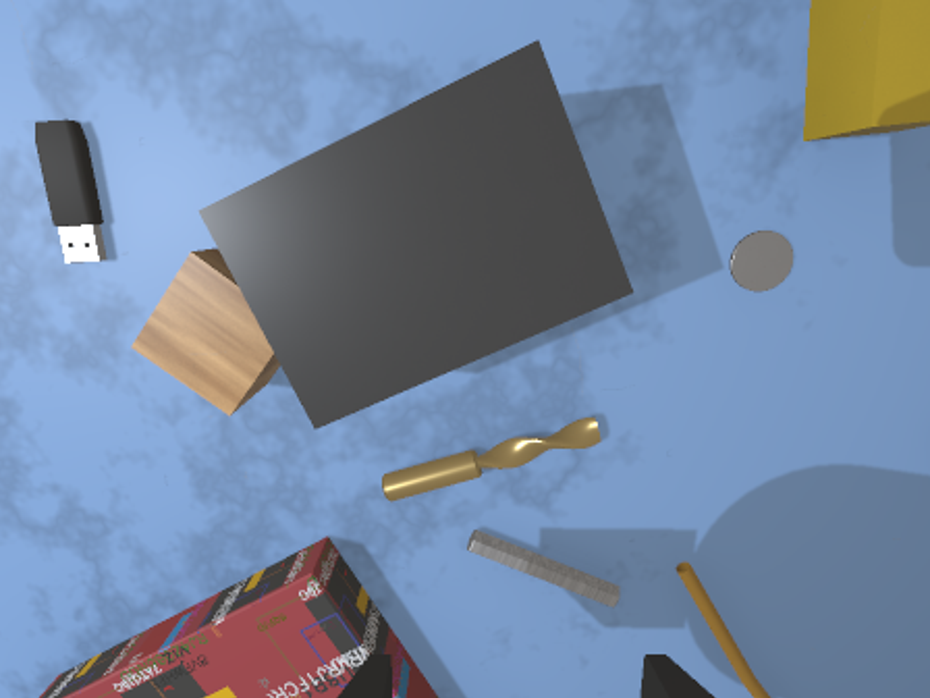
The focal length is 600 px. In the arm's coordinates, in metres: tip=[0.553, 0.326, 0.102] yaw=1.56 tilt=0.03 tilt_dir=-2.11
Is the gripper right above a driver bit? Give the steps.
Driver bit: pixel (544, 568)
Going straight down, the gripper lands at: (500, 517)
Gap right in the picture ≈ 0.016 m
Gap up in the picture ≈ -0.016 m
Picture right, in the arm's axes = (cos(yaw), sin(yaw)) = (cos(1.56), sin(1.56)) = (0.011, 1.000)
Picture up, in the arm's axes = (-sin(yaw), cos(yaw)) = (-1.000, 0.011)
Move = gap right * picture right + gap up * picture up = 0.016 * (0.011, 1.000) + (-0.016) * (-1.000, 0.011) = (0.016, 0.016) m
New position = tip + move = (0.553, 0.326) + (0.016, 0.016) = (0.569, 0.342) m
Length of the move = sqrt(0.016^2 + 0.016^2) = 0.023 m
Lined up (within 0.02 m)? 0.023 >= 0.02, so no
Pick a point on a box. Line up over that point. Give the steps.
Box: pixel (243, 669)
Going straight down, the gripper lands at: (500, 517)
Gap right in the picture ≈ -0.093 m
Gap up in the picture ≈ -0.049 m
Picture right, in the arm's axes = (cos(yaw), sin(yaw)) = (cos(1.56), sin(1.56)) = (0.011, 1.000)
Picture up, in the arm's axes = (-sin(yaw), cos(yaw)) = (-1.000, 0.011)
Move = gap right * picture right + gap up * picture up = -0.093 * (0.011, 1.000) + (-0.049) * (-1.000, 0.011) = (0.048, -0.094) m
New position = tip + move = (0.553, 0.326) + (0.048, -0.094) = (0.601, 0.232) m
Length of the move = sqrt(0.048^2 + (-0.094)^2) = 0.106 m
Lined up before the move (within 0.02 m)? 0.106 >= 0.02, so no
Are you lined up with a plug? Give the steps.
Plug: pixel (71, 190)
Going straight down, the gripper lands at: (500, 517)
Gap right in the picture ≈ -0.141 m
Gap up in the picture ≈ 0.118 m
Picture right, in the arm's axes = (cos(yaw), sin(yaw)) = (cos(1.56), sin(1.56)) = (0.011, 1.000)
Picture up, in the arm's axes = (-sin(yaw), cos(yaw)) = (-1.000, 0.011)
Move = gap right * picture right + gap up * picture up = -0.141 * (0.011, 1.000) + 0.118 * (-1.000, 0.011) = (-0.120, -0.140) m
New position = tip + move = (0.553, 0.326) + (-0.120, -0.140) = (0.433, 0.186) m
Length of the move = sqrt((-0.120)^2 + (-0.140)^2) = 0.184 m
Lined up (within 0.02 m)? 0.184 >= 0.02, so no
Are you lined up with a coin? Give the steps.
Coin: pixel (760, 260)
Going straight down, the gripper lands at: (500, 517)
Gap right in the picture ≈ 0.083 m
Gap up in the picture ≈ 0.096 m
Picture right, in the arm's axes = (cos(yaw), sin(yaw)) = (cos(1.56), sin(1.56)) = (0.011, 1.000)
Picture up, in the arm's axes = (-sin(yaw), cos(yaw)) = (-1.000, 0.011)
Move = gap right * picture right + gap up * picture up = 0.083 * (0.011, 1.000) + 0.096 * (-1.000, 0.011) = (-0.095, 0.084) m
New position = tip + move = (0.553, 0.326) + (-0.095, 0.084) = (0.458, 0.410) m
Length of the move = sqrt((-0.095)^2 + 0.084^2) = 0.127 m
Lined up (within 0.02 m)? 0.127 >= 0.02, so no
